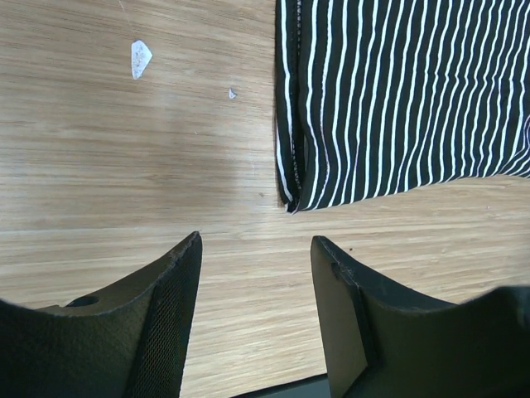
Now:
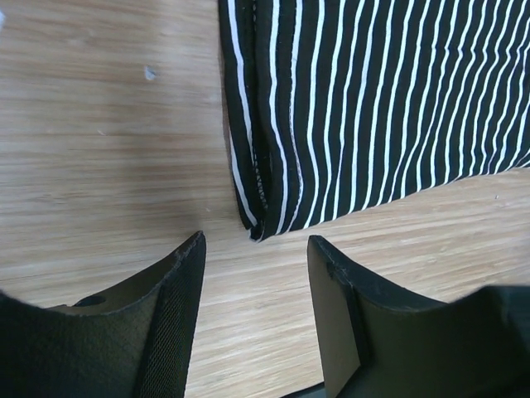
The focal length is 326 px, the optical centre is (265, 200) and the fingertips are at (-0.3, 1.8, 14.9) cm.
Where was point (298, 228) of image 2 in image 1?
[324, 206]
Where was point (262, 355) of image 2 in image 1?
[292, 332]
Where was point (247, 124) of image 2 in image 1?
[289, 121]
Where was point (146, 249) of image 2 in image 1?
[215, 223]
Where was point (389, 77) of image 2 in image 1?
[393, 93]
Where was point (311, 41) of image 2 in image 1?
[337, 64]
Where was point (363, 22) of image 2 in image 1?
[373, 52]
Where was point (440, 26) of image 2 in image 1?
[430, 57]
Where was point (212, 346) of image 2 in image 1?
[252, 316]
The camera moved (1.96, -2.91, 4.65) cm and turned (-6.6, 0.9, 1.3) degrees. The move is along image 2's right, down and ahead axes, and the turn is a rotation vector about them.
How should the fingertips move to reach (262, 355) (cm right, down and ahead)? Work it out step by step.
In image 1: (292, 332)
Lens distortion: small
Without the rotation = (292, 332) rotated by (6.6, -0.9, -1.3) degrees = (288, 289)
Parallax in y = 289 - 355 = -66 px
Pixels from centre = 289 - 200 = 89 px
Depth = (focal length × move down - pixels from centre × move ahead) / parallax = (326 × (-2.91) - 89 × 4.65) / (-66) = (-948.66 - 413.85) / (-66) = -1362.51 / (-66) = 20.6 cm
Right of the camera = (x - centre x) × depth / focal length = (262 - 265) × 20.6 / 326 = -0.2 cm
Down from the camera = (y - centre y) × depth / focal length = (355 - 200) × 20.6 / 326 = 9.8 cm
Offset = (right, down, depth) - fingertips = (-0.2, 9.8, 20.6) - (-0.3, 1.8, 14.9) = (0.1, 8.0, 5.7) cm
Is that point where the fingertips would close? no
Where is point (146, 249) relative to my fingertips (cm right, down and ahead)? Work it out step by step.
In image 1: (215, 223)
Lens distortion: small
Without the rotation = (215, 223) rotated by (6.6, -0.9, -1.3) degrees = (210, 187)
Parallax in x = 210 - 146 = 64 px
Pixels from centre = 210 - 265 = -55 px
Depth = (focal length × move right - pixels from centre × move ahead) / parallax = (326 × 1.96 - (-55) × 4.65) / 64 = (638.96 - (-255.75)) / 64 = 894.71 / 64 = 14.0 cm
Right of the camera = (x - centre x) × depth / focal length = (146 - 265) × 14.0 / 326 = -5.1 cm
Down from the camera = (y - centre y) × depth / focal length = (249 - 200) × 14.0 / 326 = 2.1 cm
Offset = (right, down, depth) - fingertips = (-5.1, 2.1, 14.0) - (-0.3, 1.8, 14.9) = (-4.8, 0.3, -0.9) cm
Is that point where the fingertips would close? maybe
